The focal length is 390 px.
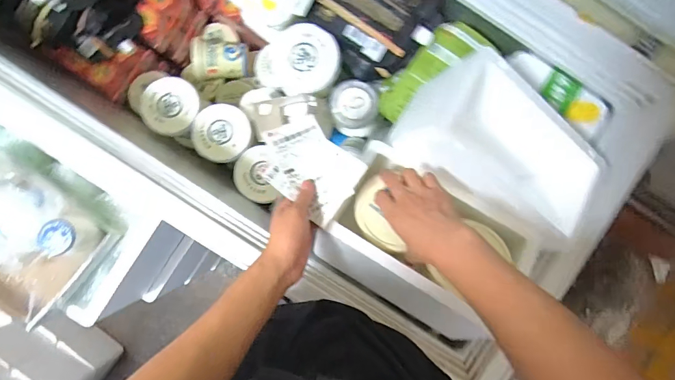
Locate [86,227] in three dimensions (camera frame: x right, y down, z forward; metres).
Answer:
(-0.365, 0.054, 0.561)

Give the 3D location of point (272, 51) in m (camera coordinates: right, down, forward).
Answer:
(-0.161, -0.345, 0.960)

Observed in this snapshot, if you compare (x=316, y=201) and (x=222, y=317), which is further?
(x=316, y=201)

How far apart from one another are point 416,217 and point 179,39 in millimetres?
881

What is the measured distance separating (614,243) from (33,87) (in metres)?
1.584

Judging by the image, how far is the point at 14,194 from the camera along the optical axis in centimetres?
58.1

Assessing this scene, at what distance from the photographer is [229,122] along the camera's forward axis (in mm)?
833

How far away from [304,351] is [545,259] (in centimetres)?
43.0

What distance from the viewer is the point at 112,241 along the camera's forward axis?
0.628m

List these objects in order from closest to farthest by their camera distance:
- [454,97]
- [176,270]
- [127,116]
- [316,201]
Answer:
[316,201] < [454,97] < [176,270] < [127,116]

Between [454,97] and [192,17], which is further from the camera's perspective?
[192,17]

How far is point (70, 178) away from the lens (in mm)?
627

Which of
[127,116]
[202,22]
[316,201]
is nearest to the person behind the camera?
[316,201]

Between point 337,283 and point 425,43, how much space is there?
1.423ft

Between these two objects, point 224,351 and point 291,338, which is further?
point 291,338

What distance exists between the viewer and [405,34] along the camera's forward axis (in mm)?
663

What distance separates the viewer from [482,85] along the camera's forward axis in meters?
0.565

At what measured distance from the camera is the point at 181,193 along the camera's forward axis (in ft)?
2.052

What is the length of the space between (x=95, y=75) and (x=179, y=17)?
248 mm

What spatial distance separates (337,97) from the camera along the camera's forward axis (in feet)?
2.420

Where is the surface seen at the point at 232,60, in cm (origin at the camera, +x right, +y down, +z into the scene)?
(-27.7, -34.0, 101.8)

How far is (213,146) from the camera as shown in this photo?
2.690 feet

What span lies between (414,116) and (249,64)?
23.33 inches
